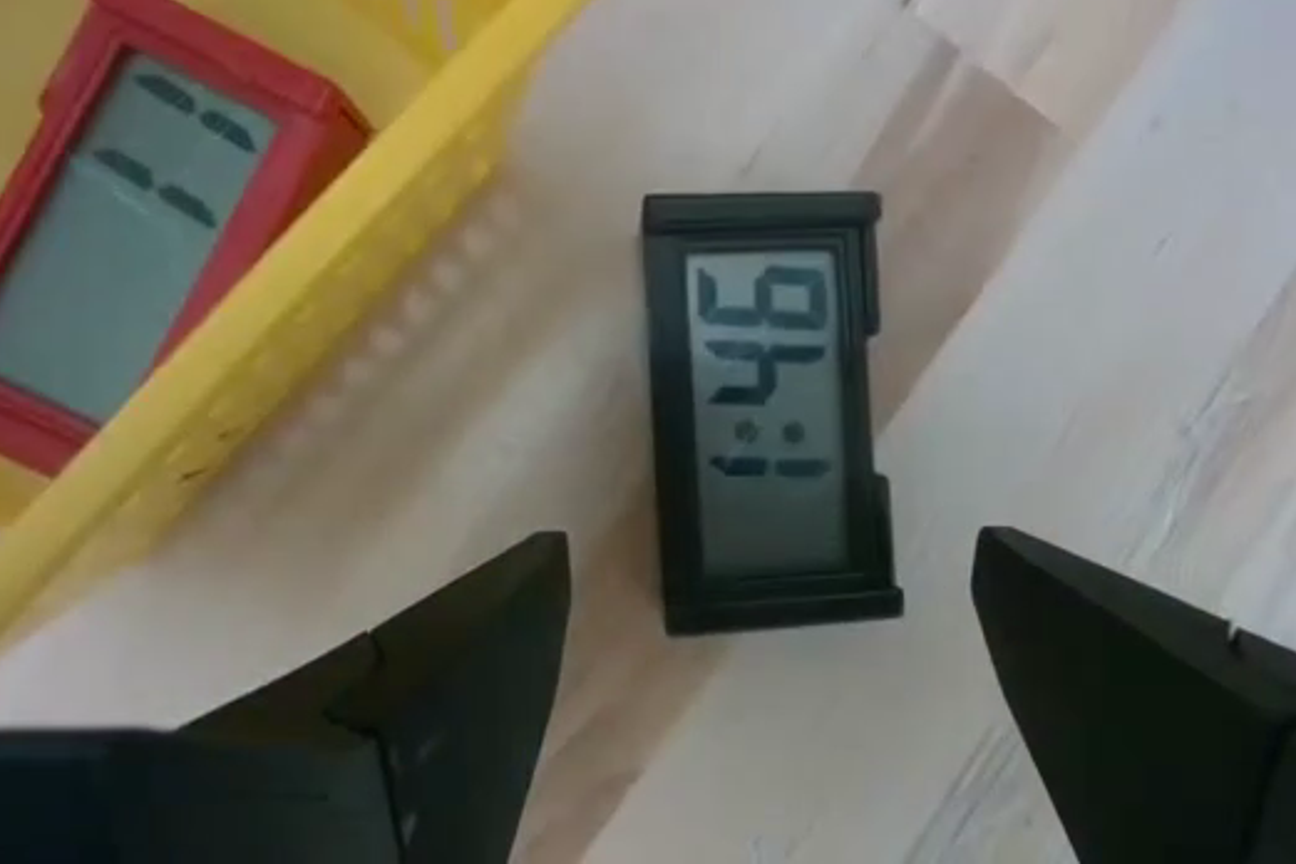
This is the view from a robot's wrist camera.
The black clock near (768, 413) has a width of 3.2 centimetres.
In the real scene, the red clock near (117, 217) and the black clock near (768, 413) are separated by 9.3 centimetres, point to point.
Along the camera's viewing axis, the red clock near (117, 217) is 10.7 centimetres out.
Along its longest axis, the black clock near (768, 413) measures 6.2 centimetres.
The scene depth at the black clock near (768, 413) is 11.6 centimetres.
